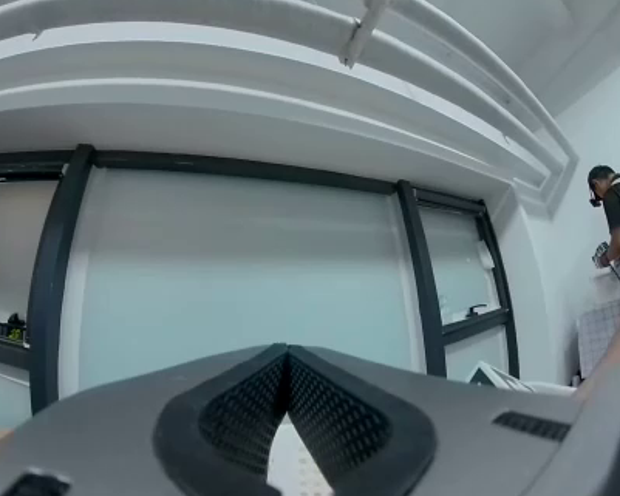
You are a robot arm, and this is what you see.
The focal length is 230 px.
the spot at pixel (385,122) observed depth: 108.1 cm
depth reading for the spot at pixel (95,67): 54.2 cm
the spot at pixel (212,343) depth: 80.9 cm
the spot at pixel (122,320) camera depth: 70.1 cm
the spot at pixel (385,122) / the spot at pixel (402,163) distance: 22.6 cm
camera-to-spot at pixel (421,243) distance: 122.4 cm
